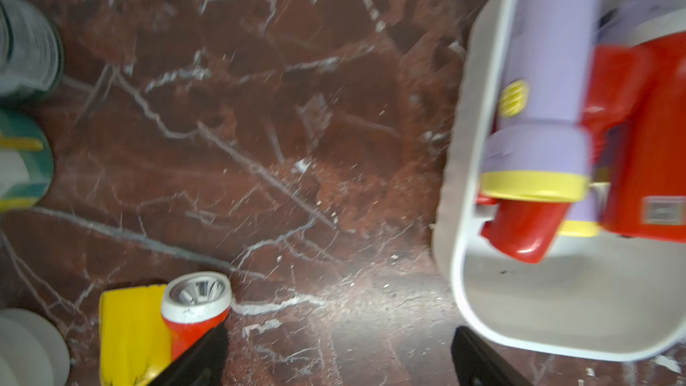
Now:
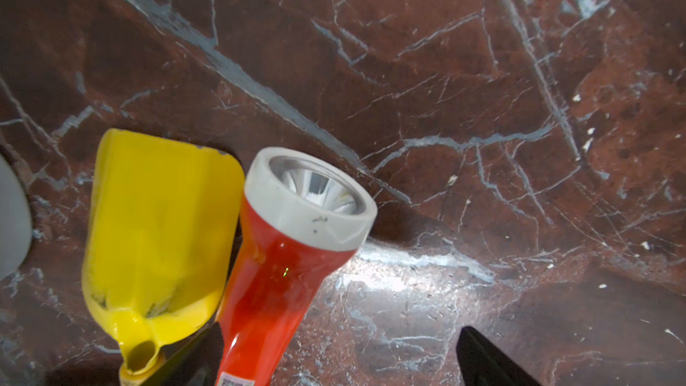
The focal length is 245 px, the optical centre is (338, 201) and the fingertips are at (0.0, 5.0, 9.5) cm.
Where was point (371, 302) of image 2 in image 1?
[266, 338]
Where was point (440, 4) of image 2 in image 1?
[240, 187]
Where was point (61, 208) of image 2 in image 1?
[84, 341]
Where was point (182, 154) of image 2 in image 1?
[139, 293]
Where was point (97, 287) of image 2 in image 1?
[107, 377]
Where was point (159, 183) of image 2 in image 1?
[130, 312]
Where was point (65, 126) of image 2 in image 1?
[81, 297]
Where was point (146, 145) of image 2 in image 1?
[121, 294]
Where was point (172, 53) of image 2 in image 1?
[126, 246]
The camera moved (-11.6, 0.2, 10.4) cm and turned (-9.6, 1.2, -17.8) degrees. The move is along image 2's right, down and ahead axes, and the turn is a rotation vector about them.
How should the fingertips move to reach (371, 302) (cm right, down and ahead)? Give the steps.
Same point in image 1: (266, 338)
Lens distortion: small
Without the rotation = (266, 338) rotated by (9.6, -1.2, 17.8) degrees = (235, 263)
Shift in x = 235 - 371 = -136 px
Pixels from centre = 235 - 338 = -103 px
Depth = (focal length × move right - pixels from centre × move ahead) / shift = (245 × (-11.6) - (-103) × 10.4) / (-136) = (-2842 - (-1071.2)) / (-136) = -1770.8 / (-136) = 13.0 cm
Right of the camera ≈ 1.8 cm
Down from the camera ≈ 5.0 cm
From the fingertips = (right, down, depth) - fingertips = (1.8, 5.0, 13.0) - (0.0, 5.0, 9.5) = (1.8, 0.0, 3.5) cm
Would the fingertips close on that exact spot? no
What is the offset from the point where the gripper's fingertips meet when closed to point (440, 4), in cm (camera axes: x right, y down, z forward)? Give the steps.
Same point in image 1: (240, 187)
Lens distortion: small
Without the rotation = (240, 187) rotated by (9.6, -1.2, 17.8) degrees = (246, 114)
Shift in x = 246 - 440 = -194 px
Pixels from centre = 246 - 338 = -92 px
Depth = (focal length × move right - pixels from centre × move ahead) / shift = (245 × (-11.6) - (-92) × 10.4) / (-194) = (-2842 - (-956.8)) / (-194) = -1885.2 / (-194) = 9.7 cm
Right of the camera ≈ 4.1 cm
Down from the camera ≈ -7.3 cm
From the fingertips = (right, down, depth) - fingertips = (4.1, -7.3, 9.7) - (0.0, 5.0, 9.5) = (4.1, -12.3, 0.2) cm
Would the fingertips close on that exact spot? no
